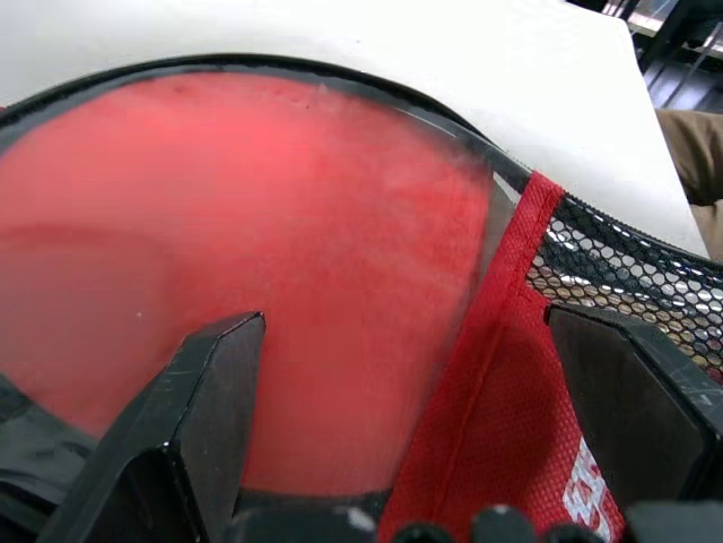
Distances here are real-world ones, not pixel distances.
The Euclidean distance from pixel (229,455) to pixel (73,139) measures 11.3 cm.
In the comparison between pixel (229,455) and pixel (15,221), the closer to the camera is pixel (229,455).
The camera sees pixel (73,139) at a depth of 13.4 cm.
Measured from the camera, pixel (228,325) is 8.9 cm away.
Pixel (417,354) sits 10.9 cm from the camera.
In the real scene, pixel (15,221) and pixel (705,121) are separated by 98.1 cm, point to point.
Of pixel (705,121) and pixel (307,178), the one nearer the lens is pixel (307,178).
